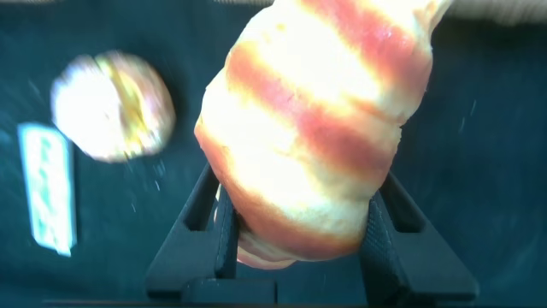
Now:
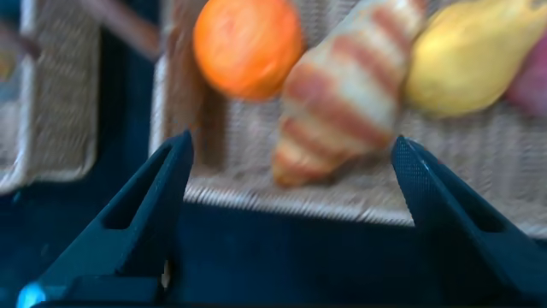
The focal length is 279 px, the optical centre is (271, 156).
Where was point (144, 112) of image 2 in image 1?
out of view
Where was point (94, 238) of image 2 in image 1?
on the gripper
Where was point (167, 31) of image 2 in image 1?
out of view
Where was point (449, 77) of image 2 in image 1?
out of view
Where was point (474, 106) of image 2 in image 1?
out of view
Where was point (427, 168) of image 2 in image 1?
on the gripper
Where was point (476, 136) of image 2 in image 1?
out of view
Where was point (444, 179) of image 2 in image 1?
on the gripper
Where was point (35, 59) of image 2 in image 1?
out of view
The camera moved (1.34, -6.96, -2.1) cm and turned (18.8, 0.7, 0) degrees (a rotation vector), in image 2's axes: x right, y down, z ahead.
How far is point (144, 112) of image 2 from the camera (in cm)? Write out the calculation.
In image 1: out of view, so can't triangulate
Depth: about 24.7 cm
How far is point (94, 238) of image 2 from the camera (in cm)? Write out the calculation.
In image 1: it moves with the camera, so can't triangulate
Depth: about 7.4 cm
